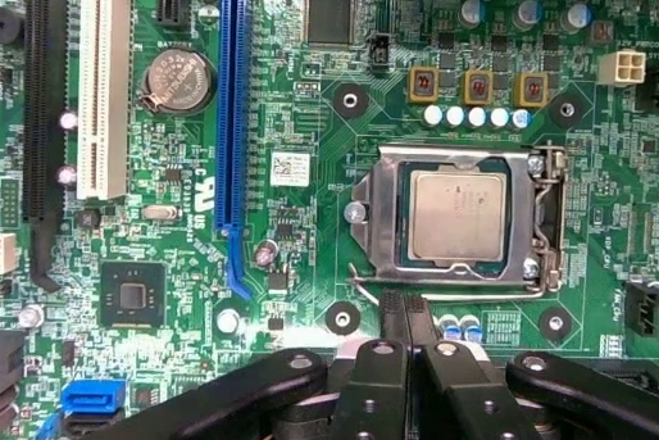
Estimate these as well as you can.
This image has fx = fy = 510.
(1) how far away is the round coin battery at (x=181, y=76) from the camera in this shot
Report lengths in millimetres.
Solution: 165
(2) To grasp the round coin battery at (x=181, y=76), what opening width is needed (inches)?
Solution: 0.9
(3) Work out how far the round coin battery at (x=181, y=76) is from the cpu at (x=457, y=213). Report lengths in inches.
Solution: 4.0
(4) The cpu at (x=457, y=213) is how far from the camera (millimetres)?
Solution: 171
